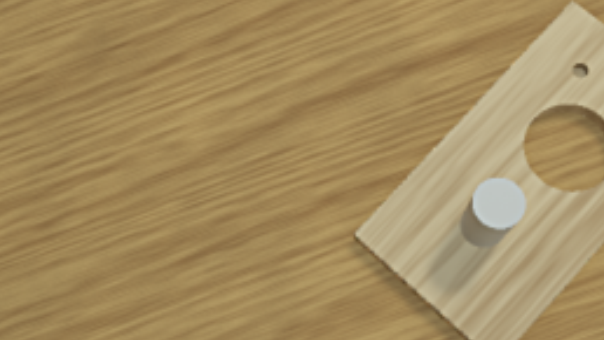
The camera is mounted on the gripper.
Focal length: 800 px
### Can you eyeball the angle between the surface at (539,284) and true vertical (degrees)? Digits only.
90

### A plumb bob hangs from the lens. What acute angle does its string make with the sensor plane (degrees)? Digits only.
74

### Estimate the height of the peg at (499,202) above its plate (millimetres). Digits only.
44

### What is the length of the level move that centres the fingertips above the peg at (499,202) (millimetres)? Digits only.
85

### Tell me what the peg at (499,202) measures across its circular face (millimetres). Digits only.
20

